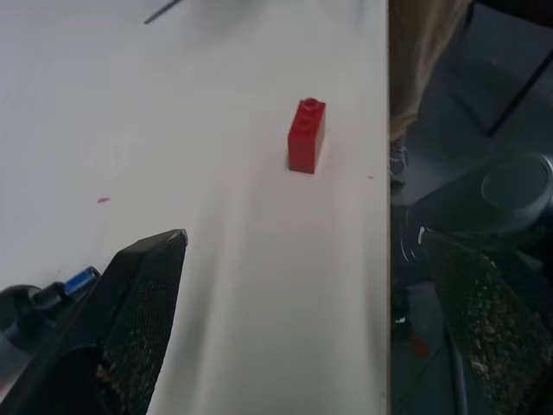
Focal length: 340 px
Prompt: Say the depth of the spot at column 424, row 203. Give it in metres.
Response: Roughly 0.369 m from the viewpoint.

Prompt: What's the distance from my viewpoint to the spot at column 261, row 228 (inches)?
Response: It's about 7.3 in away.

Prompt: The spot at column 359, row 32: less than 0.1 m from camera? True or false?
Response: false

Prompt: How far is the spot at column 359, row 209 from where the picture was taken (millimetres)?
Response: The camera is 186 mm from the spot at column 359, row 209.

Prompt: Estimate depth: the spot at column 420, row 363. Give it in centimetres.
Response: About 79.7 cm from the camera.

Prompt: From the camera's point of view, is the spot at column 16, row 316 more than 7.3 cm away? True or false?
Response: true

